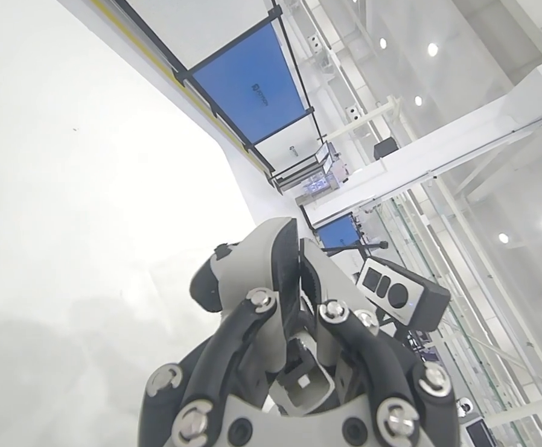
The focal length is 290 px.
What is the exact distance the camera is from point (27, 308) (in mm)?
182

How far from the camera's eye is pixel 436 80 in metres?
3.54

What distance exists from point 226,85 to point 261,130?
2.386 feet

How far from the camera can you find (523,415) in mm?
3455

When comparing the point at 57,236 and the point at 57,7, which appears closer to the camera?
the point at 57,236

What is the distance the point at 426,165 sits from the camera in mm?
2736

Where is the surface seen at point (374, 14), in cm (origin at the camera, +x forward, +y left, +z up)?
(416.9, -157.1, 316.8)

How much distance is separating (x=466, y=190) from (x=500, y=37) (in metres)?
2.09

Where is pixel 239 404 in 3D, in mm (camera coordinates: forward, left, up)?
(64, 7, -43)

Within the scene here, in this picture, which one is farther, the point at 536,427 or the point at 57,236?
the point at 536,427

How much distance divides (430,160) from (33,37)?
121.79 inches

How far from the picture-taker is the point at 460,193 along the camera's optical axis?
4069 millimetres

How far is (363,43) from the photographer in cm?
467.9

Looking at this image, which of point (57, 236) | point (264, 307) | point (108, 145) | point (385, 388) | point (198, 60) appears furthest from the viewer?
point (198, 60)

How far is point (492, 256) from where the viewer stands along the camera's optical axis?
392.1 cm

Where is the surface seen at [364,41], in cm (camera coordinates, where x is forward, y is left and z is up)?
(466.6, -159.2, 308.4)

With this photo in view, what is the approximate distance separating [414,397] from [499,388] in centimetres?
606.2

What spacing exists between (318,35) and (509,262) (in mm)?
4558

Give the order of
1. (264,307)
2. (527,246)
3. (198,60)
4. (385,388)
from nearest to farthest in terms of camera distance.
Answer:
(385,388) → (264,307) → (198,60) → (527,246)

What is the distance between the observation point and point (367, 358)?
0.230 feet

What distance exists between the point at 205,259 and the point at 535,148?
3700mm

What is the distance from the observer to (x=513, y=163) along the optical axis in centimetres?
297.8

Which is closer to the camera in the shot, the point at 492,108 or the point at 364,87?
the point at 492,108
